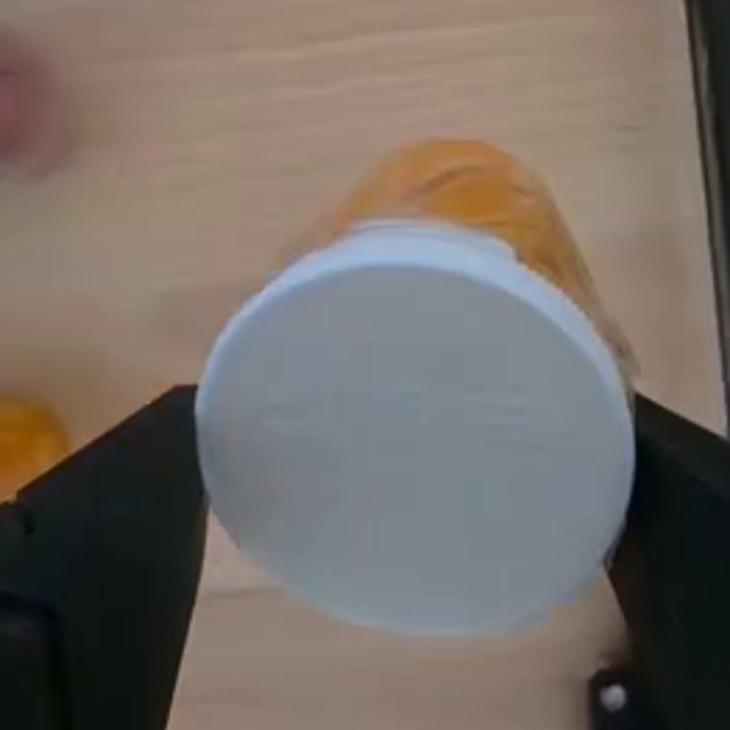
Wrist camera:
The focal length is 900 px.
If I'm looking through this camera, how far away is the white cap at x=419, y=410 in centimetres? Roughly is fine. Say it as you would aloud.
Eight centimetres.

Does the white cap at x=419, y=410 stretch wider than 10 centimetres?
No.

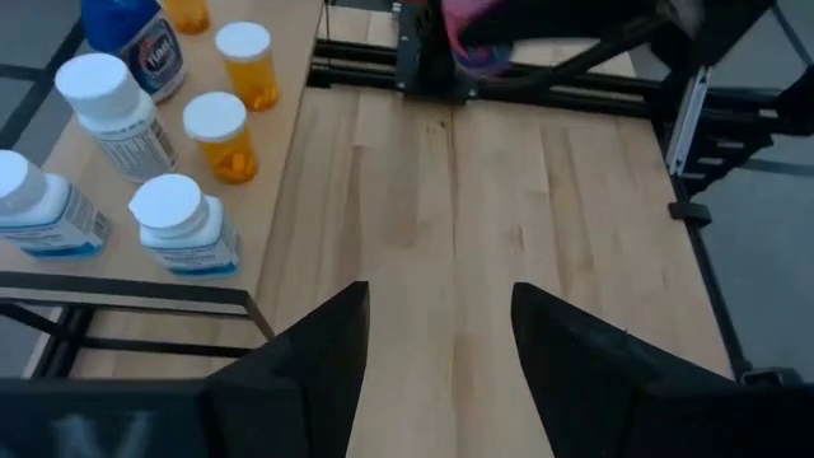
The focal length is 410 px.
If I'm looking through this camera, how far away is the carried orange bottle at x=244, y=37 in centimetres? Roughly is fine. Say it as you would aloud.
Thirty-five centimetres.

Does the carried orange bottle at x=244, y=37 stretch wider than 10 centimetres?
No.

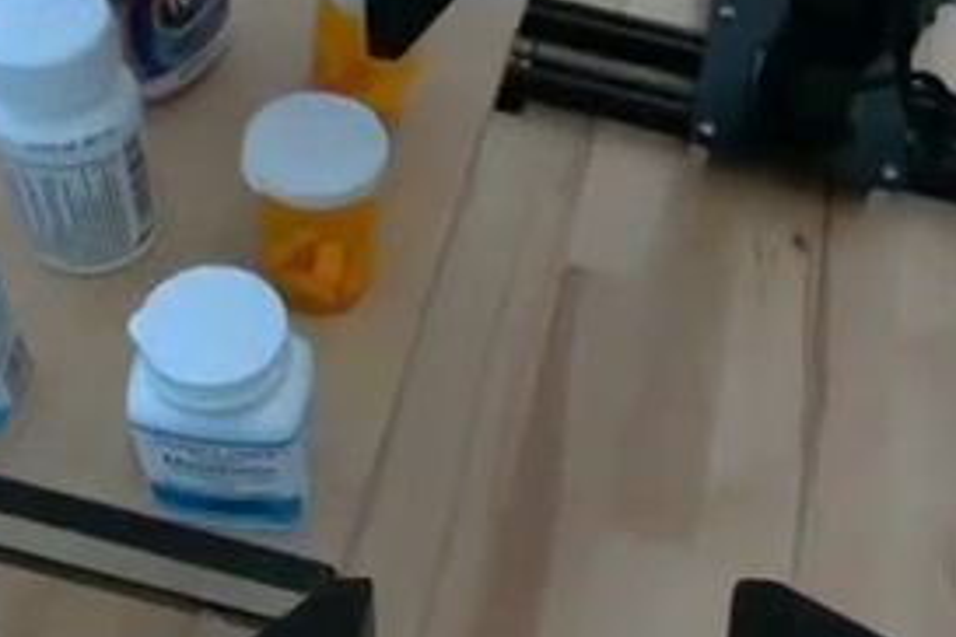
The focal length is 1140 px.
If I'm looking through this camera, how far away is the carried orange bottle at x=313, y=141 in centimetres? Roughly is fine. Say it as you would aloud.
Thirty-six centimetres.

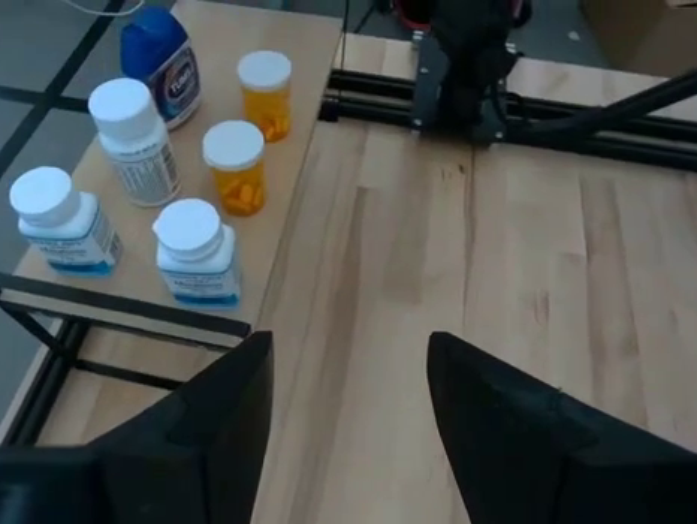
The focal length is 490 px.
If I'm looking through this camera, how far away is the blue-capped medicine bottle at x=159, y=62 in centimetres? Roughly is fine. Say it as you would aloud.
Thirty-nine centimetres.

